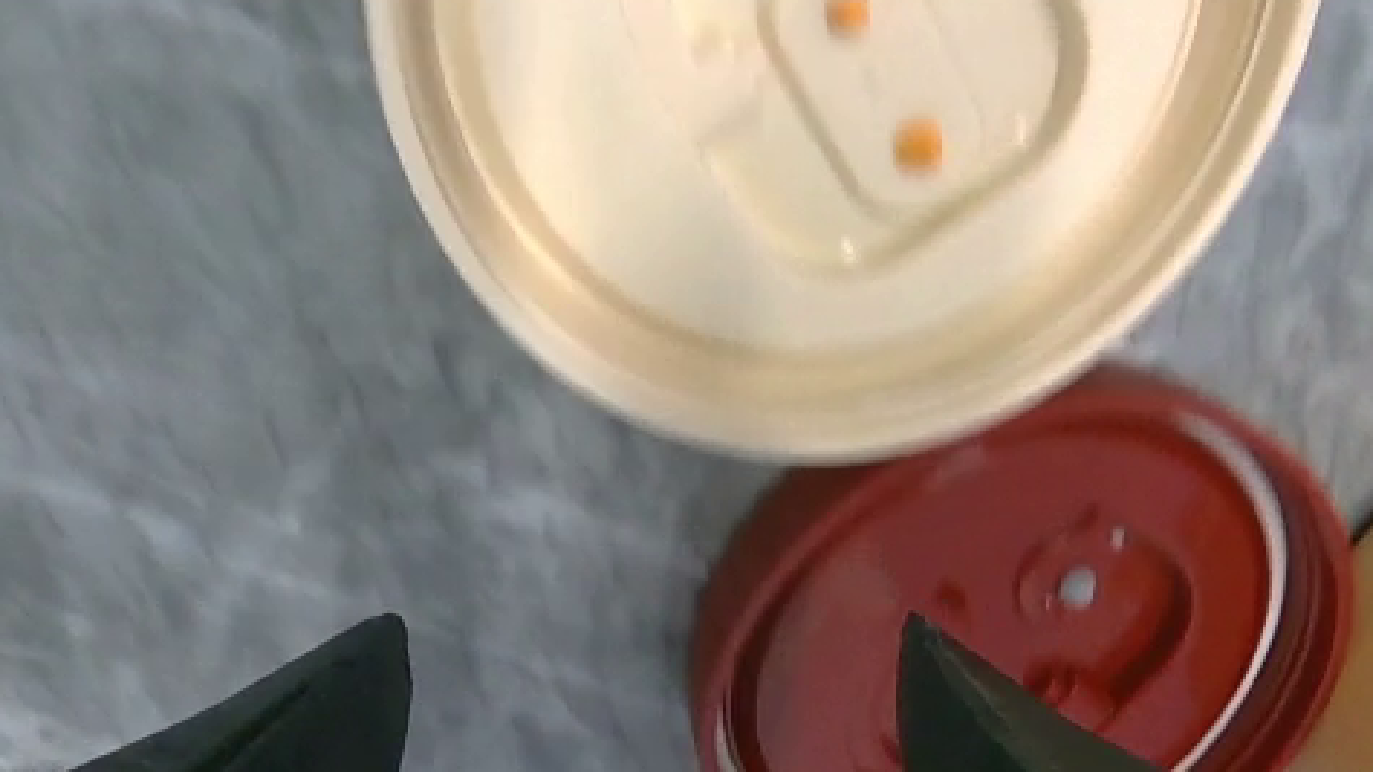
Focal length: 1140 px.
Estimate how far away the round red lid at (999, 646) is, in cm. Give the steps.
Real span ≈ 11.2 cm
Edge pixels: (703, 770), (1330, 509)
Span in pixels = √((1330 − 703)² + (770 − 509)²) = 679 px
Distance = focal length × real span / span in pixels = 1140 × 11.2 / 679 = 18.8 cm
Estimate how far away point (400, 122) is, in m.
0.130
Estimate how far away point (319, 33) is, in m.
0.142
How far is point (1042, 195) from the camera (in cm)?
16.0
